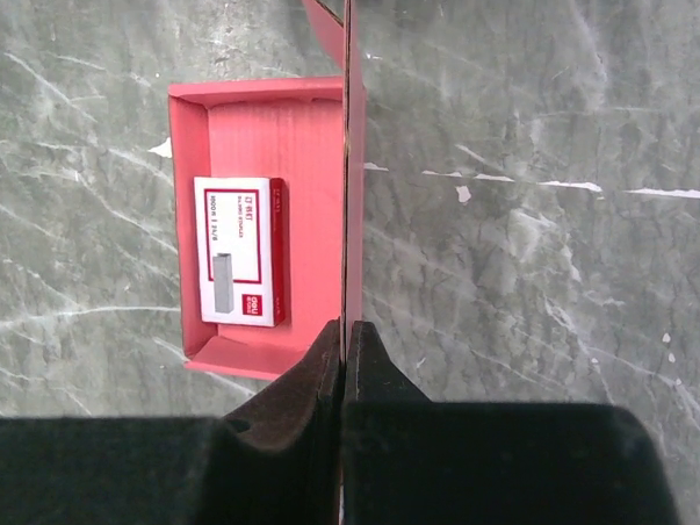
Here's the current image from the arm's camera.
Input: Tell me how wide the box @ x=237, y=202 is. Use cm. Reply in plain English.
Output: The real width of the box @ x=237, y=202 is roughly 3.9 centimetres.
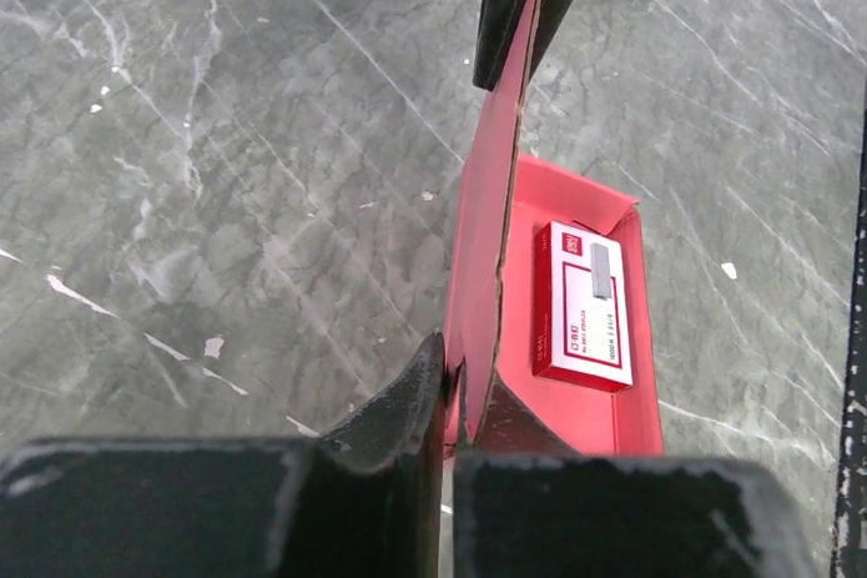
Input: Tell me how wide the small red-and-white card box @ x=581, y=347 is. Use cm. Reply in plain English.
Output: The real width of the small red-and-white card box @ x=581, y=347 is roughly 3.8 centimetres.
